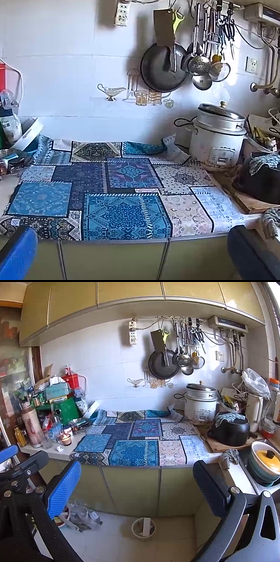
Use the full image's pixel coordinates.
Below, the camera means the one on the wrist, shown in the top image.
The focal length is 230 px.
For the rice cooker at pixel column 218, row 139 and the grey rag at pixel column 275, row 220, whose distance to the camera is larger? rice cooker
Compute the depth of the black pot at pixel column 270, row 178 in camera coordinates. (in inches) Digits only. 27.9
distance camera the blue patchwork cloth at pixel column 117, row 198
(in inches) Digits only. 29.2
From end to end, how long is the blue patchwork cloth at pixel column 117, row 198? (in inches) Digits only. 10.0
